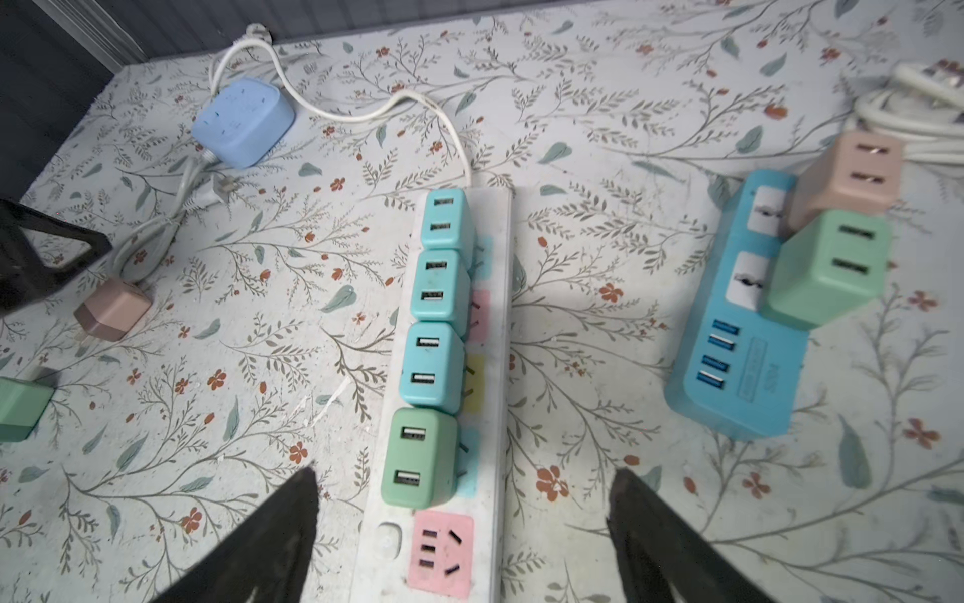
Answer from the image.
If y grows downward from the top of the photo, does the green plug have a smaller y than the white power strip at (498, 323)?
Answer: no
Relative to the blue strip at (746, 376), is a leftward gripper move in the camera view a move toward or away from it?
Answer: away from
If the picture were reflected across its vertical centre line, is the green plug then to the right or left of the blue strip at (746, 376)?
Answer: right
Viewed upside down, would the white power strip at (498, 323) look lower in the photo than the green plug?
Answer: yes
